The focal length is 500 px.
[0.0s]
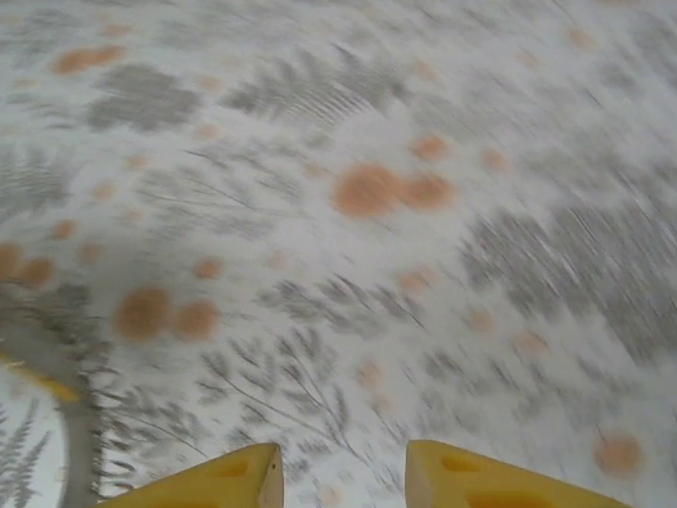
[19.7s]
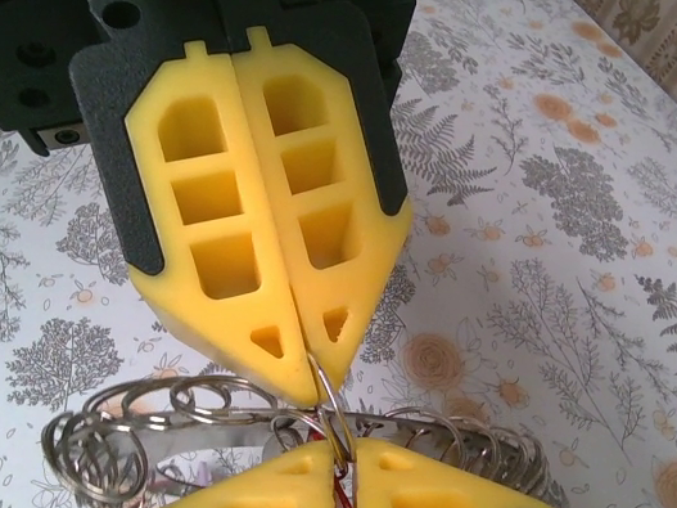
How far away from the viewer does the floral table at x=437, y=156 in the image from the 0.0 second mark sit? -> That's 35.2 cm.
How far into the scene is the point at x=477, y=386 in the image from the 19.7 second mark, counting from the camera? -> Somewhere near 32.0 cm.
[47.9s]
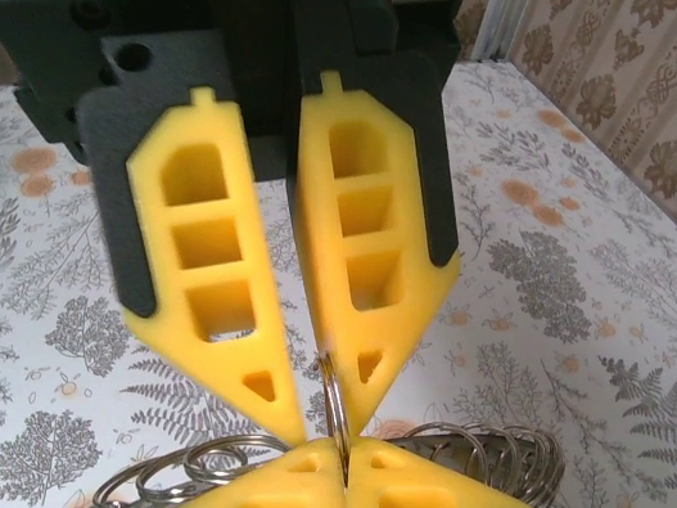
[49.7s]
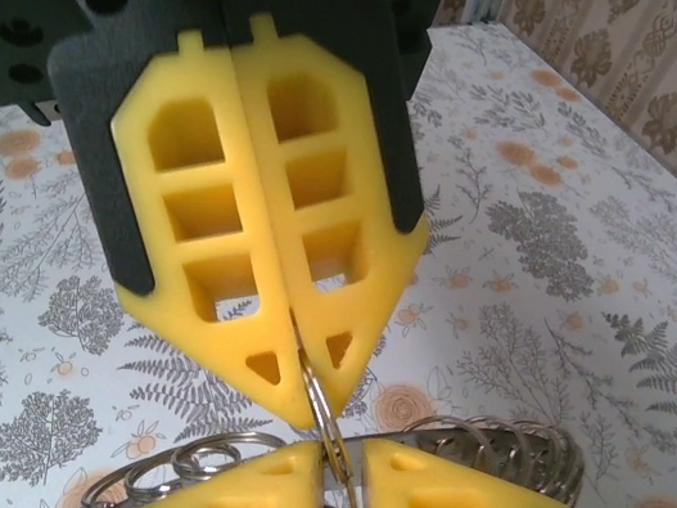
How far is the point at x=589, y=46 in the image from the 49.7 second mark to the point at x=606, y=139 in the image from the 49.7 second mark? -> About 16.2 cm.
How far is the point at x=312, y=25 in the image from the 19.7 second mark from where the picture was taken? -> It's about 9.3 cm away.
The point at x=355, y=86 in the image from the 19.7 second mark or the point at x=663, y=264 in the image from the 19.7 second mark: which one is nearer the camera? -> The point at x=355, y=86 in the image from the 19.7 second mark is nearer.
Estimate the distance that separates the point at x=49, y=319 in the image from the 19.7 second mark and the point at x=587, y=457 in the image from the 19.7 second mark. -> About 34.4 cm, straight-line.
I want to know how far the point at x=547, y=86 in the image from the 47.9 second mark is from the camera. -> Maybe 74.8 cm.
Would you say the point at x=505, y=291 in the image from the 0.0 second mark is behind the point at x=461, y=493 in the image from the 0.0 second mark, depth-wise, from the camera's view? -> Yes.
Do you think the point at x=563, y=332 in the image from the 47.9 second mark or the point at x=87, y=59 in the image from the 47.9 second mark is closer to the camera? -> The point at x=87, y=59 in the image from the 47.9 second mark.
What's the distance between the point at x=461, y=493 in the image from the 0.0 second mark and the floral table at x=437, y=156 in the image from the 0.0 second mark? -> approx 30.6 cm
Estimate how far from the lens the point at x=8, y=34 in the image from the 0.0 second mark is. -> About 57.2 cm.
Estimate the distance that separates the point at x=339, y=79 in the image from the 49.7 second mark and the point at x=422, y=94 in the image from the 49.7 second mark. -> My estimate is 54.8 cm.
